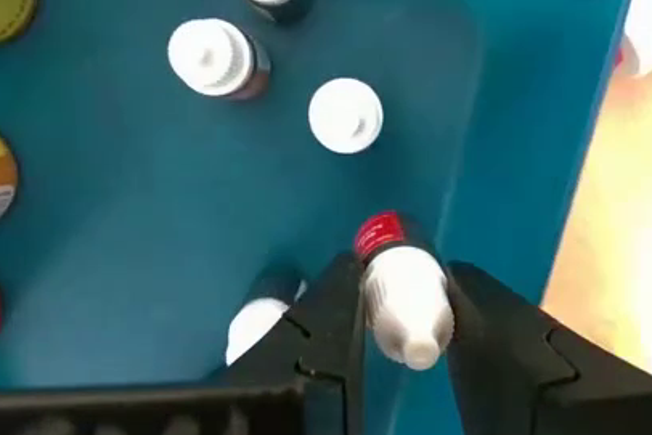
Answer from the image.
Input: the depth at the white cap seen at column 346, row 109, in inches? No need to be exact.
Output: Estimated at 5in.
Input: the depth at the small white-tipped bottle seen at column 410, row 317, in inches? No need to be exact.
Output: Estimated at 4in.
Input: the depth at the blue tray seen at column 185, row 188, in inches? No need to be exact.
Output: Estimated at 6in.
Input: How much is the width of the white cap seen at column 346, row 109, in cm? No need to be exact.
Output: roughly 2cm
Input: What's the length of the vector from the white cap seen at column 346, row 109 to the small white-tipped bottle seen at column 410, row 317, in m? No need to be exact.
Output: About 0.05m.
